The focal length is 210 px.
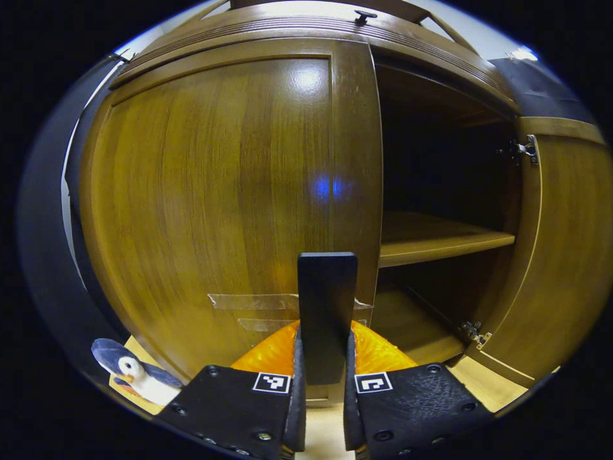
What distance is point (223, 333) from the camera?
0.149 meters

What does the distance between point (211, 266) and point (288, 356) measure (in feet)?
0.281

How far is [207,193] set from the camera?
119 millimetres

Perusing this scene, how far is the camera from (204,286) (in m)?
0.136

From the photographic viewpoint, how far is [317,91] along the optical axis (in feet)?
0.344

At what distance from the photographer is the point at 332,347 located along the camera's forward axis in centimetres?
10.7

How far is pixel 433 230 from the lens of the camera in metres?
0.219

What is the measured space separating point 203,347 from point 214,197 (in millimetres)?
164

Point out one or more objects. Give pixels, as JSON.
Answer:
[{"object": "toy penguin", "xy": [128, 370]}]

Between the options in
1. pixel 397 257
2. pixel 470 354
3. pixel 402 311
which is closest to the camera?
pixel 397 257

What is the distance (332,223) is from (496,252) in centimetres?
29.6

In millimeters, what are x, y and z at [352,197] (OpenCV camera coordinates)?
(30, -24, 127)

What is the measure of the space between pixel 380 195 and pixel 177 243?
147 millimetres

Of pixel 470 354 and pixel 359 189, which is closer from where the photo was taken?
pixel 359 189

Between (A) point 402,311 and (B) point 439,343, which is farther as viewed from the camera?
(A) point 402,311

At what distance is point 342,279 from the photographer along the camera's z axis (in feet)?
0.321

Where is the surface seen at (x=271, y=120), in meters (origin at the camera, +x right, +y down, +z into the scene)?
(-0.023, -0.077, 0.109)

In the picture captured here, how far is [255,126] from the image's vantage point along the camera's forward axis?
0.358 feet
